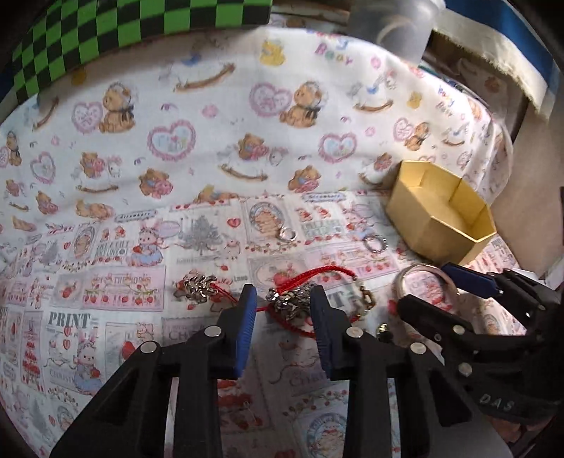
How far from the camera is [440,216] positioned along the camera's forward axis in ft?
0.636

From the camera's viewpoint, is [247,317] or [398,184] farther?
[398,184]

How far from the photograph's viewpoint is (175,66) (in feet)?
0.290

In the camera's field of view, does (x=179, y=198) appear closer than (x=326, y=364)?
No

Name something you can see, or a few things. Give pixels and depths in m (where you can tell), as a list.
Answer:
- translucent plastic cup [391,21]
- loose silver charm [197,287]: 0.129 m

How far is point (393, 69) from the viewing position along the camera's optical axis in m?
0.114

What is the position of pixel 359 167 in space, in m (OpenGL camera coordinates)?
(0.075, 0.065, -0.191)

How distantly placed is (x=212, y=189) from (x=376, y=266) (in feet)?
0.480

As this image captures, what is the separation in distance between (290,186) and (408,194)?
0.344ft

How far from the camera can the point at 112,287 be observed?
11.4 cm

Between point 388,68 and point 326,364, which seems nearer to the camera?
point 326,364

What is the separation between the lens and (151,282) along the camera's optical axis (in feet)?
0.408

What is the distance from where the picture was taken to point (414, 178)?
21.6 cm

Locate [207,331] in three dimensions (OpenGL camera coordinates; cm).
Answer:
(-2.8, -3.7, -7.5)

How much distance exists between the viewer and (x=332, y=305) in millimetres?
131

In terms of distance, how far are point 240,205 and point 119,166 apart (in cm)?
10.7

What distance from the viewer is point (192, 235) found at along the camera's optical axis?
0.154 metres

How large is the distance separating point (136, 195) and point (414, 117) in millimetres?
259
